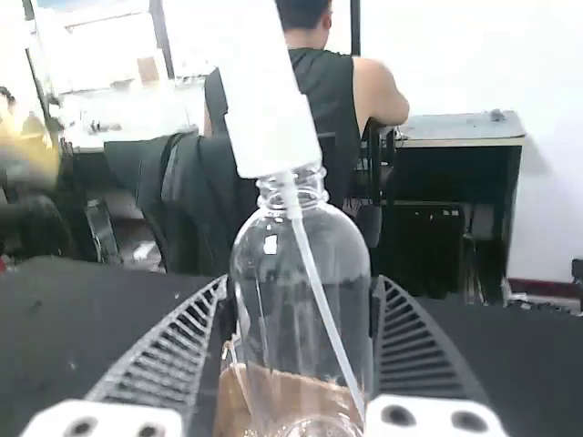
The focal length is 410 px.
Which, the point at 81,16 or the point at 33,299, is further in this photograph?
the point at 81,16

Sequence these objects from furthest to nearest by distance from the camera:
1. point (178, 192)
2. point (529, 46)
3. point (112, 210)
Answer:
point (112, 210)
point (529, 46)
point (178, 192)

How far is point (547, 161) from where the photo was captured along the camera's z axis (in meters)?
1.58

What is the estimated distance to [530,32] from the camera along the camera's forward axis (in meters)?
1.54

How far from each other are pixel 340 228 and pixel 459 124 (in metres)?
1.80

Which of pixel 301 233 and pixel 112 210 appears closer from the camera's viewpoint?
pixel 301 233

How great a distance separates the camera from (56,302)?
54.3 cm

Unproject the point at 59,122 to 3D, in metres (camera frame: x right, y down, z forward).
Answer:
(-1.362, -0.548, 2.495)

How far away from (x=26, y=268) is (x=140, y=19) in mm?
2335

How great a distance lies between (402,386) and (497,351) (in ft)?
1.16

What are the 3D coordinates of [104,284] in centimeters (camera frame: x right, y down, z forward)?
(-25.1, 9.8, 57.2)

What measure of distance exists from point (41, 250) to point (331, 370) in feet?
7.97

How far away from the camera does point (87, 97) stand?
271.9cm

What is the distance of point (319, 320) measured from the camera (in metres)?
0.12

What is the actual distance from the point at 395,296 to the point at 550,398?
0.31m

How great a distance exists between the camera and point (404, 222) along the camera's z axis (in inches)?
67.76

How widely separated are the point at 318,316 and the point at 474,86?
190.8cm

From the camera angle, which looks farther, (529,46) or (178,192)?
(529,46)

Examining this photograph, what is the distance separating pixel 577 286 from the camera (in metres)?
1.62

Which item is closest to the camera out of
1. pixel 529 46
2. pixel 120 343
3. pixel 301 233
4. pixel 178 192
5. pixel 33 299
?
pixel 301 233

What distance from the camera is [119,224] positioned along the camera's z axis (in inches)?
106.16

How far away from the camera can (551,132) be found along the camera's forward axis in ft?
5.10

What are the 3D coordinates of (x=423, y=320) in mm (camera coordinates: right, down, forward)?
(35, 27, 105)
